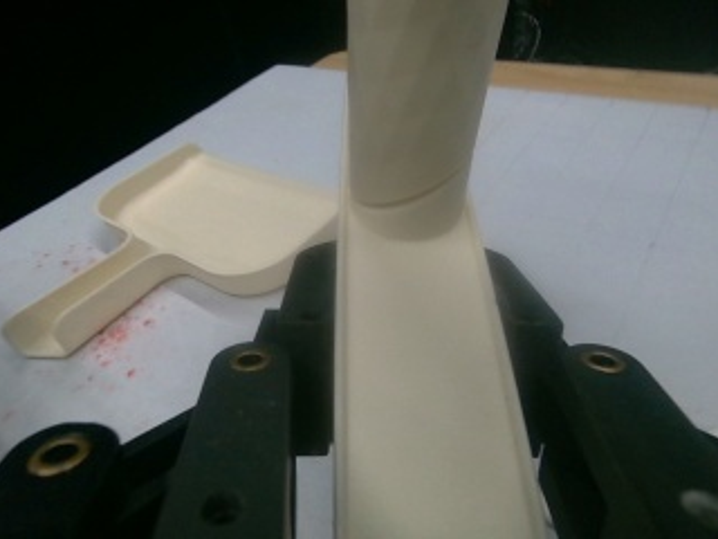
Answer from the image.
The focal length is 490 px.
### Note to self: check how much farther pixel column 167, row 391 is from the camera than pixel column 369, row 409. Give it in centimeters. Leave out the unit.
14.7

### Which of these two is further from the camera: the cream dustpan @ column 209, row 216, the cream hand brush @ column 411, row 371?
cream dustpan

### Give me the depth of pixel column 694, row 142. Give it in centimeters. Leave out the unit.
29.1

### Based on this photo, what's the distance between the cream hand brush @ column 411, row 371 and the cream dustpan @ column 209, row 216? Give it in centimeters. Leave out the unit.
27.2

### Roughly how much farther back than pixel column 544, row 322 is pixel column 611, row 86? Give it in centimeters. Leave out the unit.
30.7

